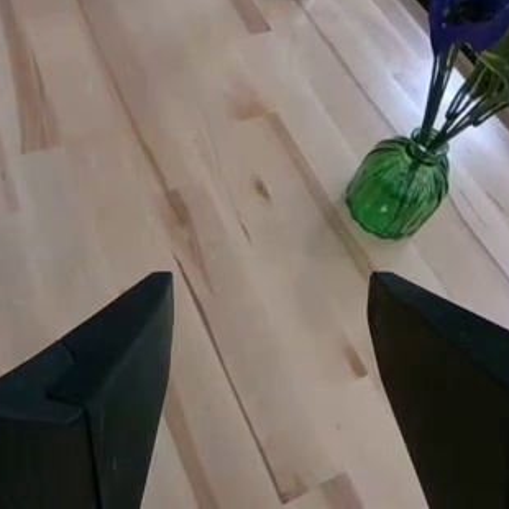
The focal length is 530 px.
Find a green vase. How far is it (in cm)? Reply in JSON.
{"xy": [398, 186], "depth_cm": 37.3}
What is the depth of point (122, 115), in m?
0.43
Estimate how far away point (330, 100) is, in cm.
47.9
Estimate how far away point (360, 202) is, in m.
0.40
